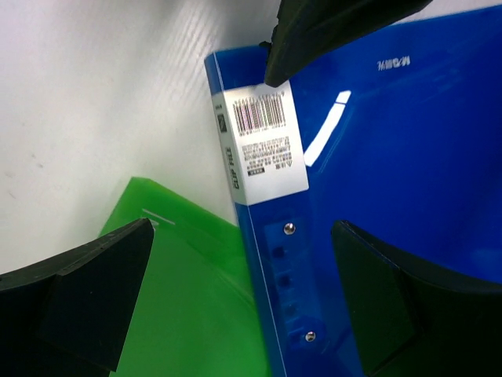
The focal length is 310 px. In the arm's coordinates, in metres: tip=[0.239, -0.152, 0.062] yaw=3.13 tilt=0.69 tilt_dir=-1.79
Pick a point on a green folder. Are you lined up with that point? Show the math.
Green folder: at (194, 327)
Spot straight below the gripper: (229, 197)
Gap right in the image ≈ -0.029 m
Gap up in the image ≈ -0.097 m
Image right, in the arm's axes = (cos(yaw), sin(yaw)) = (cos(3.13), sin(3.13)) = (-1.000, 0.012)
Image up, in the arm's axes = (-sin(yaw), cos(yaw)) = (-0.012, -1.000)
Move = gap right × image right + gap up × image up = -0.029 × (-1.000, 0.012) + (-0.097) × (-0.012, -1.000) = (0.030, 0.097) m
New position = tip + move = (0.239, -0.152) + (0.030, 0.097) = (0.269, -0.055) m
Distance to move = √(0.030² + 0.097²) = 0.102 m
Lined up (within 0.02 m)? 0.102 ≥ 0.02, so no
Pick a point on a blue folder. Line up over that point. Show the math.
Blue folder: at (406, 164)
Spot straight below the gripper: (229, 197)
Gap right in the image ≈ 0.126 m
Gap up in the image ≈ 0.020 m
Image right, in the arm's axes = (cos(yaw), sin(yaw)) = (cos(3.13), sin(3.13)) = (-1.000, 0.012)
Image up, in the arm's axes = (-sin(yaw), cos(yaw)) = (-0.012, -1.000)
Move = gap right × image right + gap up × image up = 0.126 × (-1.000, 0.012) + 0.020 × (-0.012, -1.000) = (-0.126, -0.018) m
New position = tip + move = (0.239, -0.152) + (-0.126, -0.018) = (0.113, -0.170) m
Distance to move = √((-0.126)² + (-0.018)²) = 0.127 m
Lined up to begin with (within 0.02 m)? 0.127 ≥ 0.02, so no
